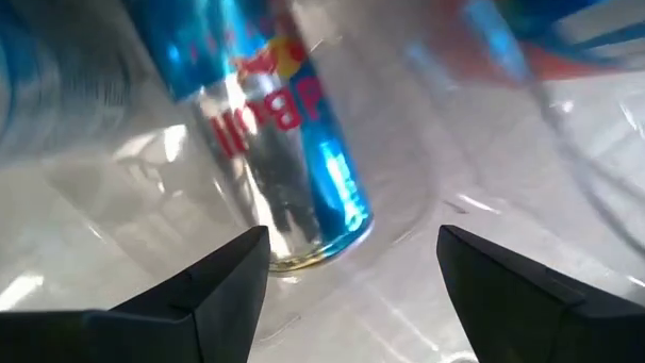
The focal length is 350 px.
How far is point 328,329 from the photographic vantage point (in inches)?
7.57

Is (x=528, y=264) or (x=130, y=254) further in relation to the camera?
(x=130, y=254)

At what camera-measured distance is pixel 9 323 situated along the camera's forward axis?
36 millimetres

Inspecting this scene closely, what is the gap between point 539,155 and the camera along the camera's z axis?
19.0 centimetres

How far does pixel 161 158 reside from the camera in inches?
6.38

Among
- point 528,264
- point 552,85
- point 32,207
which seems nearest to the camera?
point 528,264

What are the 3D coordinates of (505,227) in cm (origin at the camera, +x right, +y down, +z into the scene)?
(10.4, 2.6, 19.6)

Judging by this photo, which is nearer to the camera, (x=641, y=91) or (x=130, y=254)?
(x=130, y=254)

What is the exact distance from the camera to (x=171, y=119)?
158 millimetres

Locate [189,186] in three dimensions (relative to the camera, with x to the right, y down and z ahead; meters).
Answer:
(-0.064, 0.003, 0.167)

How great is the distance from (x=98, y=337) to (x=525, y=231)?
214 mm

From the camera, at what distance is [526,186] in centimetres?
19.3

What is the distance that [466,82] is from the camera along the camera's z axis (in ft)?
0.578

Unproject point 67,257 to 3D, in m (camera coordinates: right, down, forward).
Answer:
(-0.122, 0.036, 0.165)

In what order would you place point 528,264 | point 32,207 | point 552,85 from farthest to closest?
1. point 552,85
2. point 32,207
3. point 528,264

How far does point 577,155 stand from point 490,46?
0.272 feet

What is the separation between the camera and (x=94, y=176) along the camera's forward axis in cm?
15.9

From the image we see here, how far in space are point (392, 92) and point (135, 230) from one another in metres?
0.142

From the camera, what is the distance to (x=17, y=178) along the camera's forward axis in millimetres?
155

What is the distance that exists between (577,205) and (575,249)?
2.7 centimetres

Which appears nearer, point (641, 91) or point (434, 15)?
point (434, 15)

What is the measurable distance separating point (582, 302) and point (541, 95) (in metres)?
0.158

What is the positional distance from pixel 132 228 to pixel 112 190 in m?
0.020
